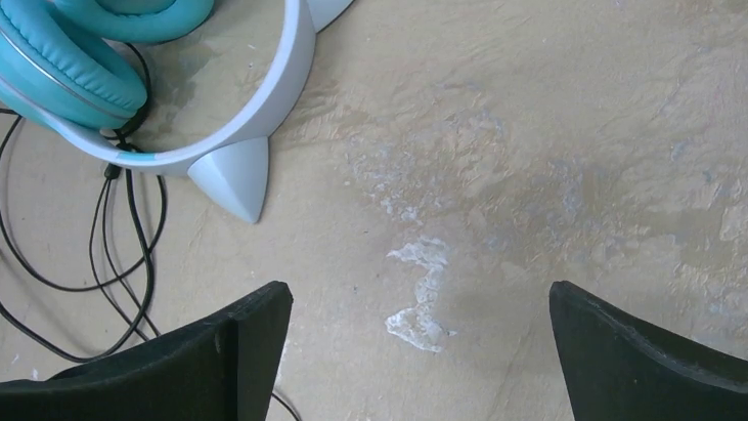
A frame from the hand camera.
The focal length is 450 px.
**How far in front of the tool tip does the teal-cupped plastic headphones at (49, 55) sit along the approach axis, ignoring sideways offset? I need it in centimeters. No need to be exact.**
About 15cm along the axis.

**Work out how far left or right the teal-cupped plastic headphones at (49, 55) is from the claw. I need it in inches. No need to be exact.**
From here, 8in to the left.

